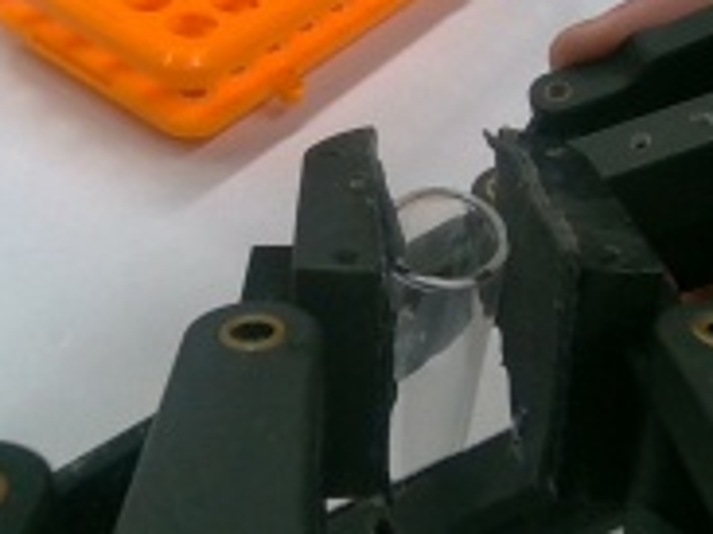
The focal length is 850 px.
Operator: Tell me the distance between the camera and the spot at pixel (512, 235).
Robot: 10.3 centimeters.
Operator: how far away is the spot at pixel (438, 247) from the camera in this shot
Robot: 11.2 centimeters.
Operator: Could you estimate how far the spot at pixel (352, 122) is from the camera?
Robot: 34.3 centimeters.
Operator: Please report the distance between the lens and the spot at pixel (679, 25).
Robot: 15.0 centimeters.
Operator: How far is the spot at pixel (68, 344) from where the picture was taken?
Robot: 25.5 centimeters.
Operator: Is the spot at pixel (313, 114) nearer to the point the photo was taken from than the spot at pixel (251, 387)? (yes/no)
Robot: No.
